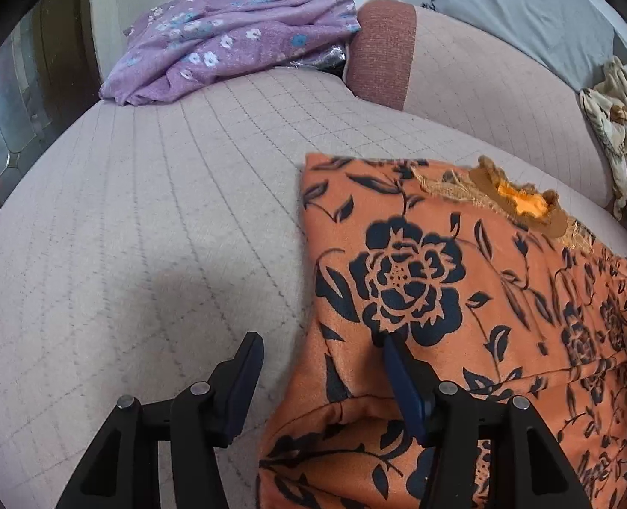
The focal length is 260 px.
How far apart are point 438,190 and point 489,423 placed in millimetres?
202

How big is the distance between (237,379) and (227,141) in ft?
0.797

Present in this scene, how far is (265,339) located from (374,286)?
0.066 meters

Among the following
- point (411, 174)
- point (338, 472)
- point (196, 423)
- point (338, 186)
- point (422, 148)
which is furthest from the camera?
point (422, 148)

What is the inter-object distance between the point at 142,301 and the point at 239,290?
6.6 cm

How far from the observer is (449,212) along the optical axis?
178 millimetres

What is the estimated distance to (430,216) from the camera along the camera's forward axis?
0.563ft

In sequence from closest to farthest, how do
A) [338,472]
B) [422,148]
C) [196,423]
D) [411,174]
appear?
[196,423]
[338,472]
[411,174]
[422,148]

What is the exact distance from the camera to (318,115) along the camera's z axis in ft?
0.998

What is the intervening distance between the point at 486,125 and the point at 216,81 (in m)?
0.467

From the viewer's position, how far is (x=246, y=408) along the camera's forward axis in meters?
0.083

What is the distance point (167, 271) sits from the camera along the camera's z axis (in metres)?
0.158

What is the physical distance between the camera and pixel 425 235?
0.161 metres

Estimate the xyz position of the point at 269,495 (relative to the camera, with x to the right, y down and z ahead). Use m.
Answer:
(-0.021, 0.108, 0.081)

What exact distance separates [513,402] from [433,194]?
0.600 feet

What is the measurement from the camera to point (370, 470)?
84 mm

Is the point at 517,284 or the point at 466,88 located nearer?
the point at 517,284

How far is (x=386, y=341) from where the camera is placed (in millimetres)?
111

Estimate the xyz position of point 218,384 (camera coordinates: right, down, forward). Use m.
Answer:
(-0.033, 0.044, 0.078)

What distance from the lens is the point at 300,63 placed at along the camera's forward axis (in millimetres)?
385

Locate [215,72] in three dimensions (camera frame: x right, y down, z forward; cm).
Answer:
(-15.0, -27.9, 31.4)

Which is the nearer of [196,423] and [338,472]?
[196,423]

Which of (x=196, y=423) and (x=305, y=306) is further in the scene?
(x=305, y=306)
